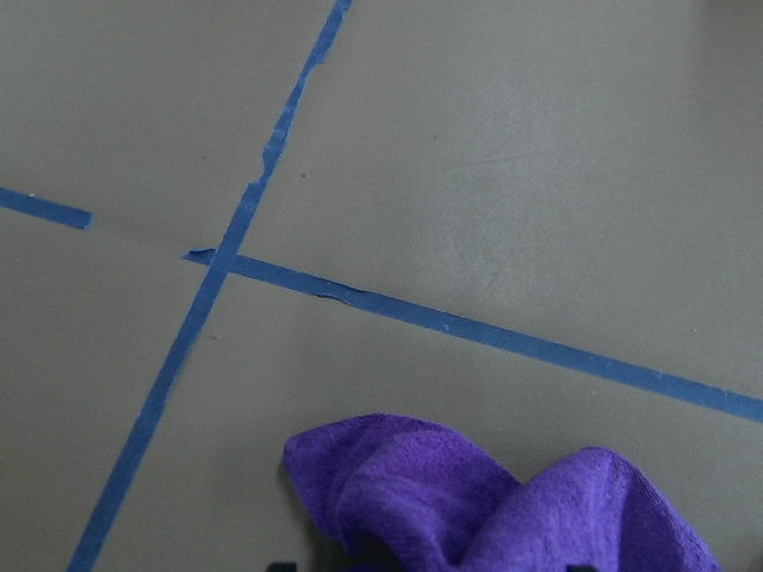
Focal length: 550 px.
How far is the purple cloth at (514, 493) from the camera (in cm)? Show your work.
Real size: about 14.5 cm
Endpoints: (298, 493), (659, 493)
Size in pixels = 659 - 298 = 361 px
Depth = focal length * real size / size in pixels = 550 * 14.5 / 361 = 22.1 cm
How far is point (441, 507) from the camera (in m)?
0.201
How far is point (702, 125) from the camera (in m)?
0.301
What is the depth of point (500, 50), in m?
0.321
